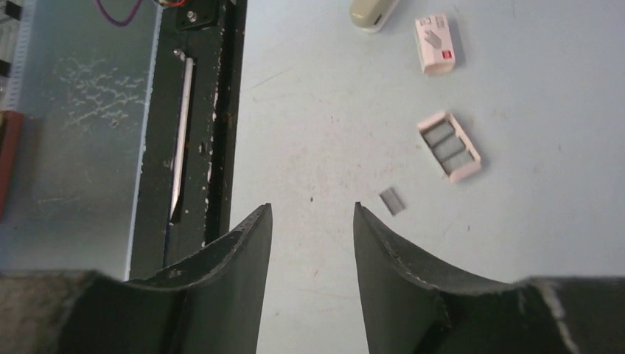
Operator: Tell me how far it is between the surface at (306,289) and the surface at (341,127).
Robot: 17.8 centimetres
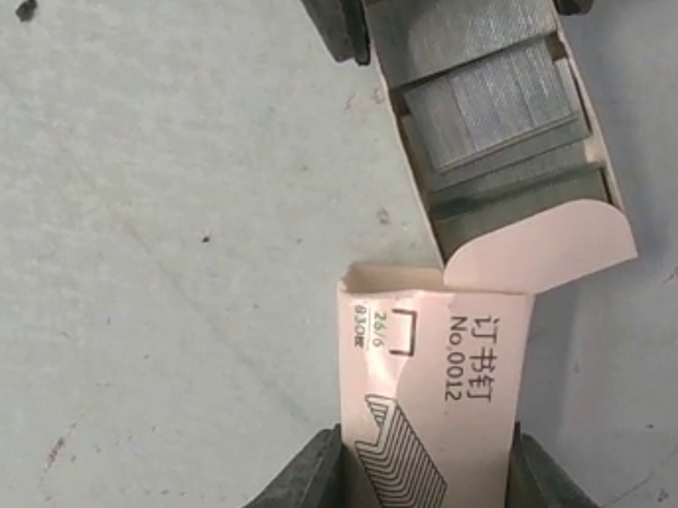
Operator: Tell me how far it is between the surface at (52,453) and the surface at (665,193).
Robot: 12.1 centimetres
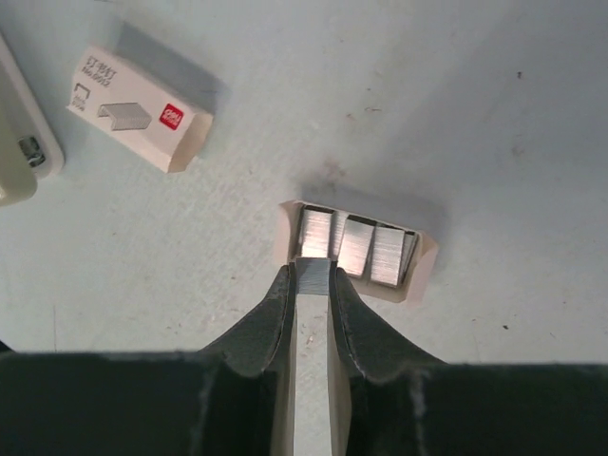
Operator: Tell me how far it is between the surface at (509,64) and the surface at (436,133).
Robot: 3.3 centimetres
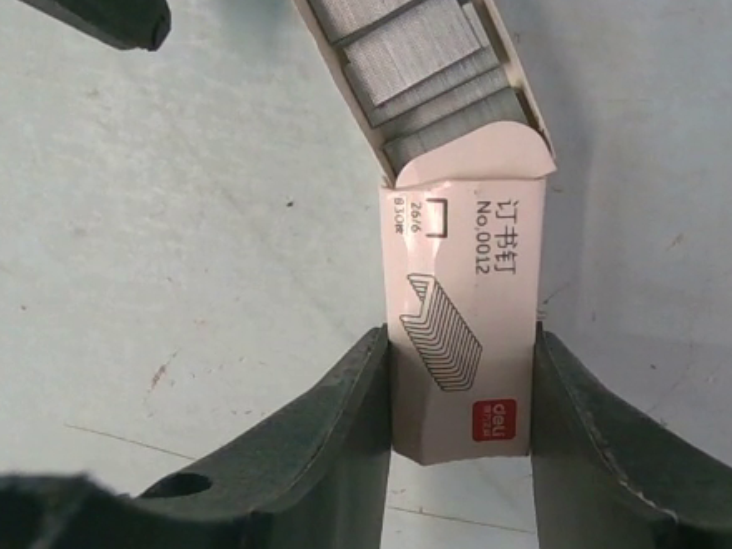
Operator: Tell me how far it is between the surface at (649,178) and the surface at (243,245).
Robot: 8.4 centimetres
